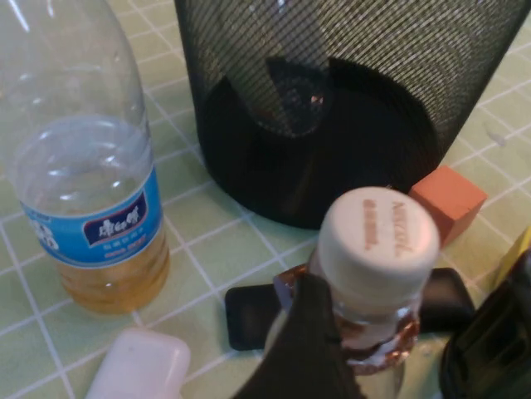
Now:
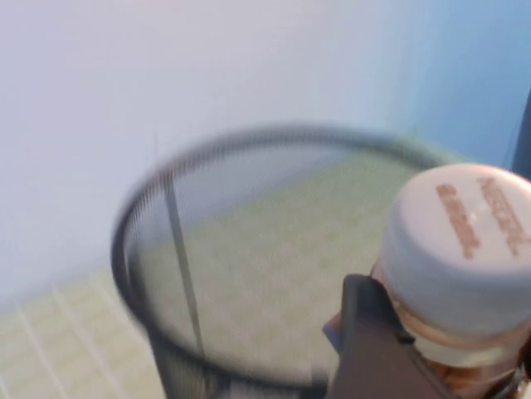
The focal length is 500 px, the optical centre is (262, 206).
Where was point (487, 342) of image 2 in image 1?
moved
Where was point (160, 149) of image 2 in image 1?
out of view
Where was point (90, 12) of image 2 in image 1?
out of view
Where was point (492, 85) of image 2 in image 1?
out of view
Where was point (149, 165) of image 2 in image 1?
out of view
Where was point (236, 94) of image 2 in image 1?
out of view
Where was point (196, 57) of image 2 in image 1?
out of view
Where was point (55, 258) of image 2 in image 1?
out of view
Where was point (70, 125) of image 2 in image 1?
out of view
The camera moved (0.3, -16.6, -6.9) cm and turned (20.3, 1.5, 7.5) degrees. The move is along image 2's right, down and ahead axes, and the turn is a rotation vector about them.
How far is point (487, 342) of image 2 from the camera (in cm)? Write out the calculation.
Same point in image 1: it moved, so can't triangulate
Depth: about 10.9 cm
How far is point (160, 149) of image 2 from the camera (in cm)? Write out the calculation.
Same point in image 1: out of view, so can't triangulate
Depth: about 68.9 cm
